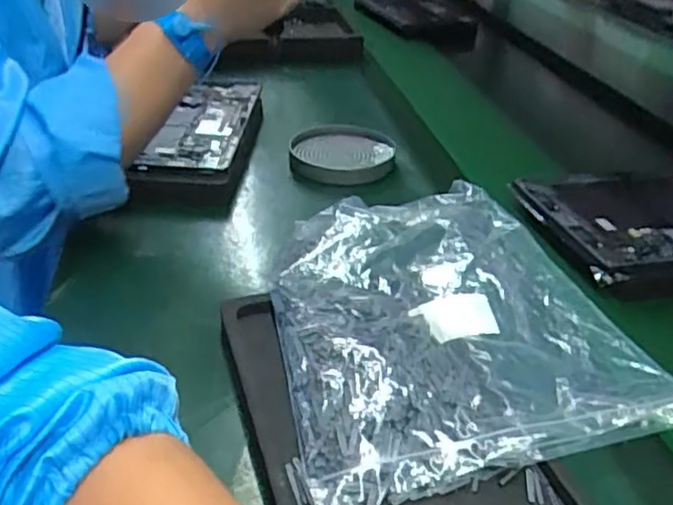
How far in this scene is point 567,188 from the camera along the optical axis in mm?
667

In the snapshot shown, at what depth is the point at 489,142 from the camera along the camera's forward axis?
3.959 ft

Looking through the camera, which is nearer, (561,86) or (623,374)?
(623,374)

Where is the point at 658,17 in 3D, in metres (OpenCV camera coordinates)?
(0.756, -0.552, 1.574)

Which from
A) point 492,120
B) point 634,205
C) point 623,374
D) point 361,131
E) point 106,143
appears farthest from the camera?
point 492,120

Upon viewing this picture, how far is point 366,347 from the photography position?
40.8cm

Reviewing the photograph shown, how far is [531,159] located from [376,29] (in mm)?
359

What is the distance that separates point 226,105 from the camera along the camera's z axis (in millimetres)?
781

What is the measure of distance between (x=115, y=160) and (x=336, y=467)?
29.9 cm

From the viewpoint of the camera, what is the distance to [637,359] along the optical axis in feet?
1.39

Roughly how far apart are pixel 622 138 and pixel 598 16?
1.930ft

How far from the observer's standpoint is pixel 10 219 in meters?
0.48

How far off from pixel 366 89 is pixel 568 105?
0.51 metres

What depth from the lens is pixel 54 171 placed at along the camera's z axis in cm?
50.7

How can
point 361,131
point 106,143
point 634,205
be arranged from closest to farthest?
point 106,143, point 634,205, point 361,131

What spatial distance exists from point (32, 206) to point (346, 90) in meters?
0.54

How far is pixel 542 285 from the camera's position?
1.602 feet

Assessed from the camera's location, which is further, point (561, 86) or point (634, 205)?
point (561, 86)

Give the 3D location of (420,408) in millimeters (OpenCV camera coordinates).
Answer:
(48, 89, 378)

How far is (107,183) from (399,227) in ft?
0.80

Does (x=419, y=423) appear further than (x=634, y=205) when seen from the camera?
No

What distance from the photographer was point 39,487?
0.23 m

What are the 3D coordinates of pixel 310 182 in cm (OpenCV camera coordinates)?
(-2.7, -7.2, 68.3)
